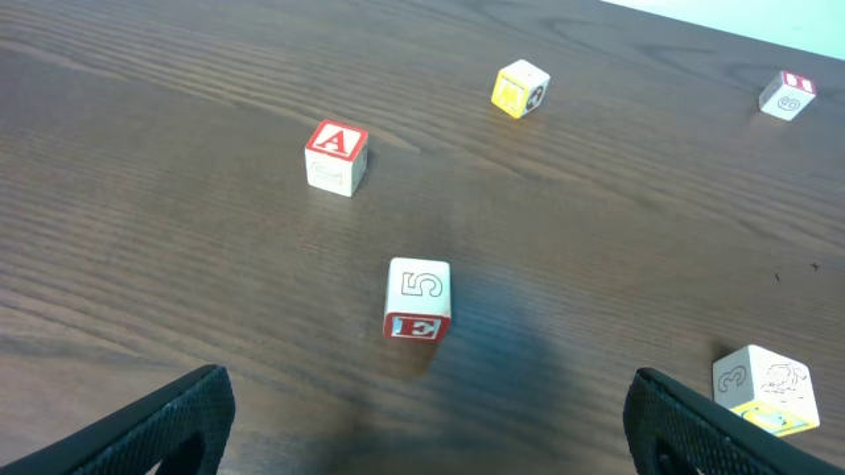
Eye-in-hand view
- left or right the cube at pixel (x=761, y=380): Right.
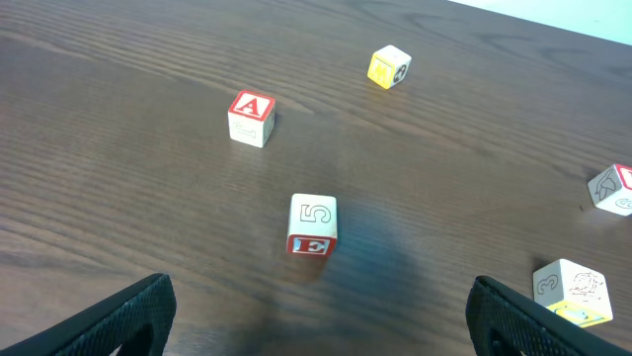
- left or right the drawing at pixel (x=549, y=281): Right.
